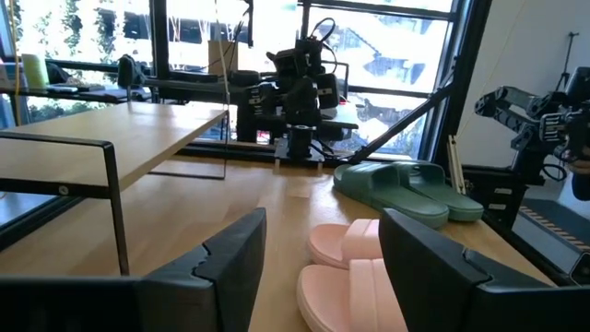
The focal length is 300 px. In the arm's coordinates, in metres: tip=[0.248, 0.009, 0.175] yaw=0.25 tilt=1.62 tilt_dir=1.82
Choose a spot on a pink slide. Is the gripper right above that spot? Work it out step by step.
Pink slide: at (365, 307)
Where the gripper would land: below the image
Error right in the image ~ 0.064 m
Error up in the image ~ 0.123 m
Image right, in the arm's axes = (cos(yaw), sin(yaw)) = (cos(0.25), sin(0.25)) = (0.969, 0.247)
Image up, in the arm's axes = (-sin(yaw), cos(yaw)) = (-0.247, 0.969)
Move = error right * image right + error up * image up = 0.064 * (0.969, 0.247) + 0.123 * (-0.247, 0.969) = (0.032, 0.135) m
New position = tip + move = (0.248, 0.009) + (0.032, 0.135) = (0.280, 0.144) m
Distance to move = sqrt(0.032**2 + 0.135**2) = 0.139 m
Lined up (within 0.02 m)? 0.139 >= 0.02, so no
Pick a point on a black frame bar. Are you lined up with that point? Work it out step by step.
Black frame bar: at (25, 185)
Where the gripper would land: below the image
Error right in the image ~ -0.209 m
Error up in the image ~ 0.105 m
Image right, in the arm's axes = (cos(yaw), sin(yaw)) = (cos(0.25), sin(0.25)) = (0.969, 0.247)
Image up, in the arm's axes = (-sin(yaw), cos(yaw)) = (-0.247, 0.969)
Move = error right * image right + error up * image up = -0.209 * (0.969, 0.247) + 0.105 * (-0.247, 0.969) = (-0.228, 0.050) m
New position = tip + move = (0.248, 0.009) + (-0.228, 0.050) = (0.020, 0.059) m
Distance to move = sqrt((-0.228)**2 + 0.050**2) = 0.233 m
Lined up (within 0.02 m)? 0.233 >= 0.02, so no
